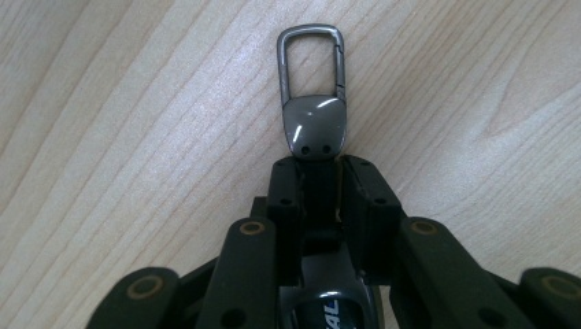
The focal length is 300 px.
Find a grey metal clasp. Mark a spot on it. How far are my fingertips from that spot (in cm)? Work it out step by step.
Where the fingertips would meet: pixel (316, 184), depth ≈ 11.4 cm
Grey metal clasp: pixel (313, 113), depth ≈ 8.3 cm
Ahead = object depth - fingertip depth = 8.3 - 11.4 = -3.1 cm
Right of the fingertips ≈ -0.3 cm
Down from the fingertips ≈ -2.2 cm
Distance = √(ahead² + right² + down²) = √((-3.1)² + (-0.3)² + (-2.2)²) = 3.8 cm
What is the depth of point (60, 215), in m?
0.118
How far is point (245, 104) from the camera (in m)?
0.104
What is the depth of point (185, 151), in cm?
10.9
